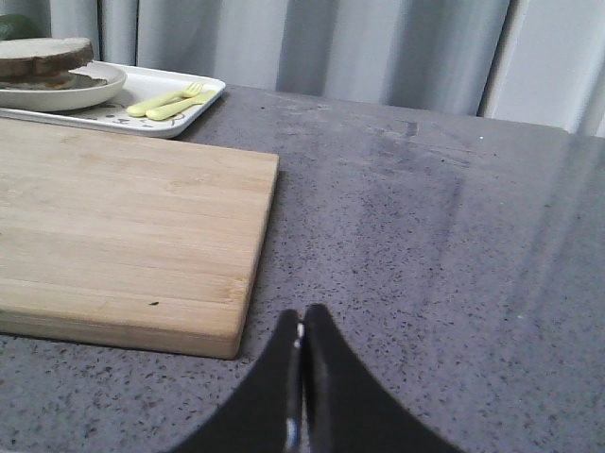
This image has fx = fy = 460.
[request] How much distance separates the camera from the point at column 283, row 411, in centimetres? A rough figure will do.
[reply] 7 centimetres
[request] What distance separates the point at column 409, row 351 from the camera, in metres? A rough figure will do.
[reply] 0.23 metres
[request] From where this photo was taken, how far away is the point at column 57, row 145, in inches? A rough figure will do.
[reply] 15 inches
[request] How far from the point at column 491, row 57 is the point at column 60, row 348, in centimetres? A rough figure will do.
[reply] 71 centimetres
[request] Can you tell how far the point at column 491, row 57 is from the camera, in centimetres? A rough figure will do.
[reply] 71 centimetres
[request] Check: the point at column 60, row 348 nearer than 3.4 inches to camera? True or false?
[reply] false
